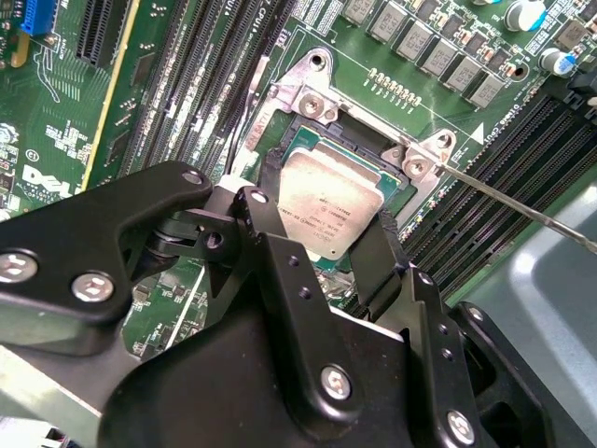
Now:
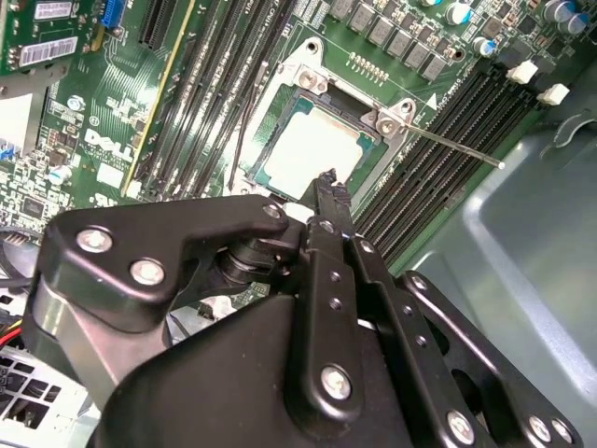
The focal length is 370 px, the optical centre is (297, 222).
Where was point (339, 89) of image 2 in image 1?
[353, 117]
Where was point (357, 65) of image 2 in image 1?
[379, 86]
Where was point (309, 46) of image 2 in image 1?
[313, 59]
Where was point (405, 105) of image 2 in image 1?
[442, 139]
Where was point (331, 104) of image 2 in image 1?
[343, 136]
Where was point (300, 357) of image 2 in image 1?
on the gripper
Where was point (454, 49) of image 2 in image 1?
[514, 65]
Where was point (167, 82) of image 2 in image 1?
[111, 114]
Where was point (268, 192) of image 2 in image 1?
hidden
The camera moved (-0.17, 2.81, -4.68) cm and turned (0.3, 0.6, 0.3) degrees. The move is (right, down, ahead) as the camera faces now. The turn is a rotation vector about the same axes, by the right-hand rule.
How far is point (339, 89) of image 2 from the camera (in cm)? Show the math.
Match in image 1: (353, 117)
Lens distortion: small
Without the rotation = (353, 117) rotated by (-0.3, -0.6, -0.3) degrees = (348, 119)
Disparity in y = 119 - 89 = 30 px
Pixels from centre = 119 - 222 = -103 px
Depth = (focal length × move down - pixels from centre × move ahead) / disparity = (370 × 2.81 - (-103) × (-4.68)) / 30 = (1039.7 - 482.04) / 30 = 557.66 / 30 = 18.6 cm
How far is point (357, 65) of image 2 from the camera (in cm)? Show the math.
Match in image 1: (379, 86)
Lens distortion: small
Without the rotation = (379, 86) rotated by (-0.3, -0.6, -0.3) degrees = (374, 88)
Disparity in y = 88 - 65 = 23 px
Pixels from centre = 88 - 222 = -134 px
Depth = (focal length × move down - pixels from centre × move ahead) / disparity = (370 × 2.81 - (-134) × (-4.68)) / 23 = (1039.7 - 627.12) / 23 = 412.58 / 23 = 17.9 cm
